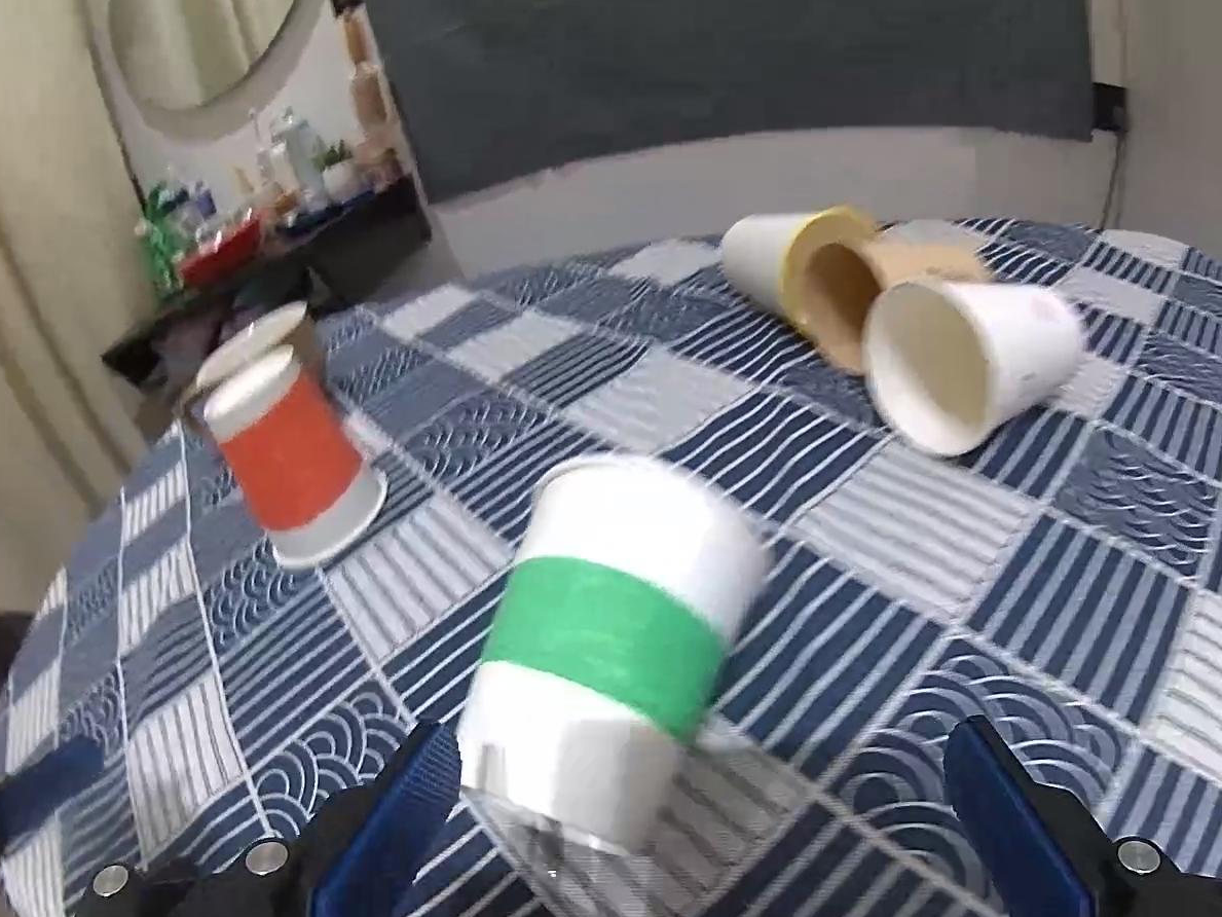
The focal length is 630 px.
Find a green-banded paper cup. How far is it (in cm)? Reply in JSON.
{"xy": [635, 579], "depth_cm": 15.1}
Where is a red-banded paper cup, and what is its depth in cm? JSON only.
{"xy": [310, 491], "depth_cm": 25.9}
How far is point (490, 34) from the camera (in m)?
0.711
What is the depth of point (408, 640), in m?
0.231
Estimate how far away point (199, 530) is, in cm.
32.3
